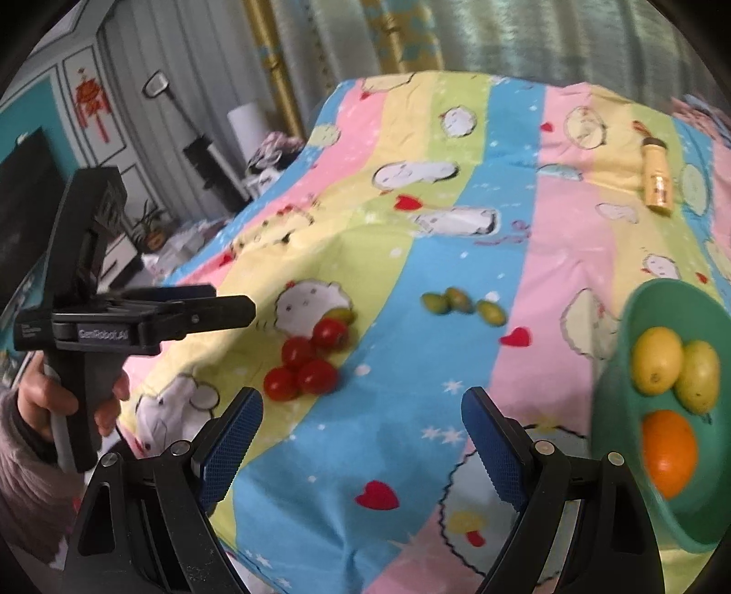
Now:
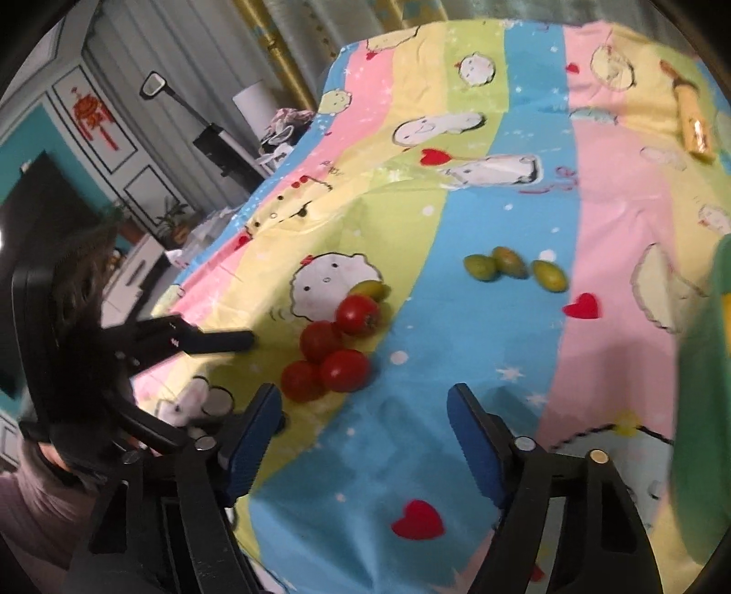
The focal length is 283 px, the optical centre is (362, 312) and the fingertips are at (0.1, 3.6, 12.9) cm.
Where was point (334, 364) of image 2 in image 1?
[309, 372]
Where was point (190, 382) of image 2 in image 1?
[174, 379]
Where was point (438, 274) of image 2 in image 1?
[399, 306]
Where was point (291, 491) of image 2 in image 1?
[270, 471]
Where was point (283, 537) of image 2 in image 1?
[264, 507]
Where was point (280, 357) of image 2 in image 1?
[263, 363]
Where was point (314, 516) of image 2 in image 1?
[290, 490]
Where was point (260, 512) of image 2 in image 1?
[243, 487]
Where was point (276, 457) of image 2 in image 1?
[256, 445]
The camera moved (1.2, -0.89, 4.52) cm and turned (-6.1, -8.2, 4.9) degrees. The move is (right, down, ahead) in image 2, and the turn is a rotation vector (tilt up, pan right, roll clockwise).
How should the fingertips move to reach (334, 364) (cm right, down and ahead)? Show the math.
In image 1: (309, 372)
Lens distortion: small
With the camera's turn undone = (309, 372) rotated by (6.1, 8.2, -4.9) degrees = (354, 343)
Shift in y = 343 - 364 = -21 px
Pixels from centre = 343 - 312 = 31 px
Depth = (focal length × move down - pixels from centre × move ahead) / shift = (283 × (-0.89) - 31 × 4.52) / (-21) = (-251.87 - 140.12) / (-21) = -391.99 / (-21) = 18.7 cm
Right of the camera = (x - centre x) × depth / focal length = (334 - 362) × 18.7 / 283 = -1.9 cm
Down from the camera = (y - centre y) × depth / focal length = (364 - 312) × 18.7 / 283 = 3.4 cm
From the fingertips = (right, down, depth) - fingertips = (-1.9, 3.4, 18.7) - (0.1, 3.6, 12.9) = (-2.0, -0.2, 5.8) cm
Between the fingers? no
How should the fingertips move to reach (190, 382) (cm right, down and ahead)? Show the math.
In image 1: (174, 379)
Lens distortion: too large to triangulate
Estimated depth ≈ 21.9 cm
Right of the camera ≈ -15.8 cm
Down from the camera ≈ 6.3 cm
From the fingertips = (right, down, depth) - fingertips = (-15.8, 6.3, 21.9) - (0.1, 3.6, 12.9) = (-15.9, 2.7, 9.0) cm
Between the fingers? no
